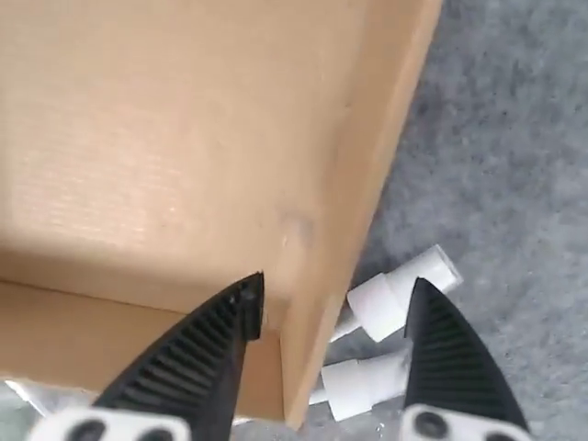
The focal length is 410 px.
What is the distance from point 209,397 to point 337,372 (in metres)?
0.12

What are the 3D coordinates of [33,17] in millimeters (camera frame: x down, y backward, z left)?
(-70, -142, 93)

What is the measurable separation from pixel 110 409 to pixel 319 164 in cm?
10.9

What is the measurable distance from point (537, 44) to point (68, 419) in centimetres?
17.1

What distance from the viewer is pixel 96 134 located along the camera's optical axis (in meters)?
0.16

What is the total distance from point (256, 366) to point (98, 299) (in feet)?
0.25

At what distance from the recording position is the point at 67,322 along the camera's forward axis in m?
0.16

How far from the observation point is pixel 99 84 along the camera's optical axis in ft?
0.49

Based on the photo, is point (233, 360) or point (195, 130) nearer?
point (233, 360)

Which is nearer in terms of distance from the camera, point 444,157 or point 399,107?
point 399,107

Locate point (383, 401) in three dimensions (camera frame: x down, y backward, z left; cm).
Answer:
(8.5, -19.5, -3.8)

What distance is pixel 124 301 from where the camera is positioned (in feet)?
0.59

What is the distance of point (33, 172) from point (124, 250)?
0.147ft

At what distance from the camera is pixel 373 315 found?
0.16 m

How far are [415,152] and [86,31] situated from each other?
0.12 m

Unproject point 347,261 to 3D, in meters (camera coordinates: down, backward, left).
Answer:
(0.012, -0.120, -0.013)

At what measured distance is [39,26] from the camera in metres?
0.14

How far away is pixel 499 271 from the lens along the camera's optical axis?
17.3 centimetres

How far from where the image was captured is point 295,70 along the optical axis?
148 millimetres

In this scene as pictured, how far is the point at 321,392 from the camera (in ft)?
0.62

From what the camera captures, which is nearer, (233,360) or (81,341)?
(233,360)
